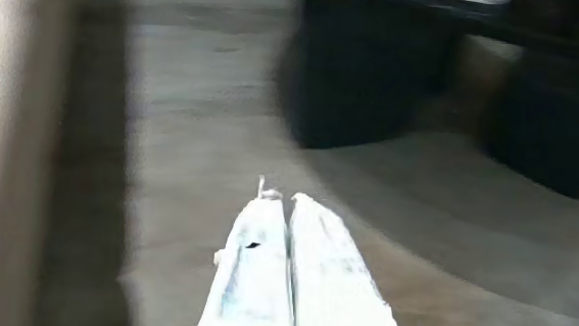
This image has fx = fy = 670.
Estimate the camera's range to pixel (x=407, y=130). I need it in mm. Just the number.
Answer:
1311
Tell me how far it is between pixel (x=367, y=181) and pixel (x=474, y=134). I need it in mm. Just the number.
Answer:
292
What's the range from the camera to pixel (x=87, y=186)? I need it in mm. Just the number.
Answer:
1056
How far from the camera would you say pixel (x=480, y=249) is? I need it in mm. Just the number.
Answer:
1100
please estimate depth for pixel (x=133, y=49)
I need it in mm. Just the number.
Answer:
1397
